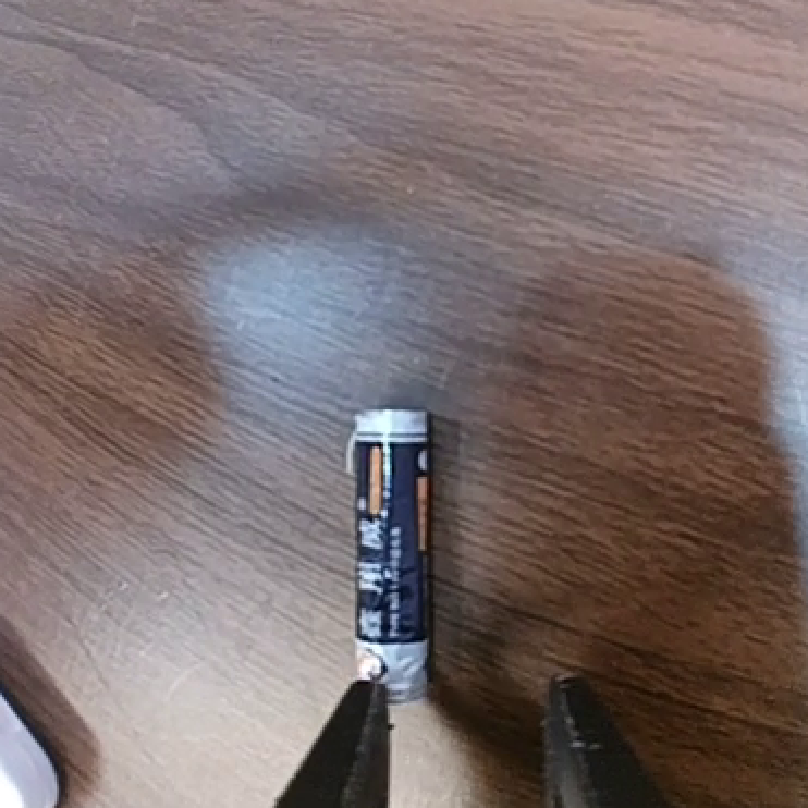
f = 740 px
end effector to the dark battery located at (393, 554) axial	1.4 cm
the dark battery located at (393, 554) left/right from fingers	Left: 1.0 cm
